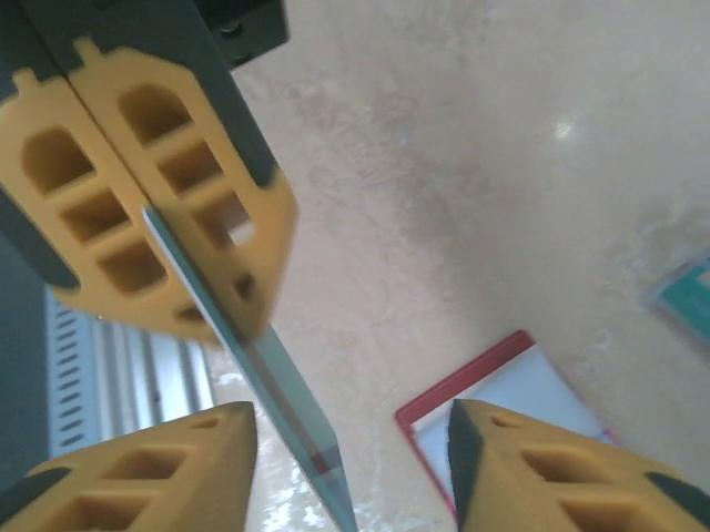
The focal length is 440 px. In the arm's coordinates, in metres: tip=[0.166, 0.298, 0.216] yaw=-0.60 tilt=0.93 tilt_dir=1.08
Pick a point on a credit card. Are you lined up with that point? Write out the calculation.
Credit card: pixel (291, 416)
Going straight down, the gripper lands at: (407, 457)
Gap right in the image ≈ -0.014 m
Gap up in the image ≈ 0.001 m
Image right, in the arm's axes = (cos(yaw), sin(yaw)) = (cos(-0.60), sin(-0.60)) = (0.825, -0.565)
Image up, in the arm's axes = (-sin(yaw), cos(yaw)) = (0.565, 0.825)
Move = gap right · image right + gap up · image up = -0.014 · (0.825, -0.565) + 0.001 · (0.565, 0.825) = (-0.011, 0.009) m
Goal = tip + move = (0.166, 0.298) + (-0.011, 0.009) = (0.155, 0.307) m
Distance to move = √((-0.011)² + 0.009²) = 0.014 m
Lined up (within 0.02 m)? 0.014 < 0.02, so yes
